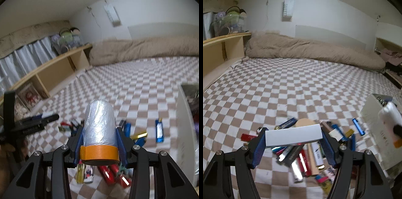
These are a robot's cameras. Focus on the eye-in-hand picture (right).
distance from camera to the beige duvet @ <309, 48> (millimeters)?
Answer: I'd say 929 millimeters.
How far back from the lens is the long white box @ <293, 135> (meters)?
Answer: The long white box @ <293, 135> sits about 0.101 meters away.
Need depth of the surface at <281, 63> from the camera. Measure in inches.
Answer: The camera is 31.0 inches from the surface at <281, 63>.
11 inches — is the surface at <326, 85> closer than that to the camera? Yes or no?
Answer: No
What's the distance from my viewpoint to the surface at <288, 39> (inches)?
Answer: 34.8 inches from the camera.
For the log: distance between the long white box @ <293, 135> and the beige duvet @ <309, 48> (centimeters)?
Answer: About 102.4 centimeters.
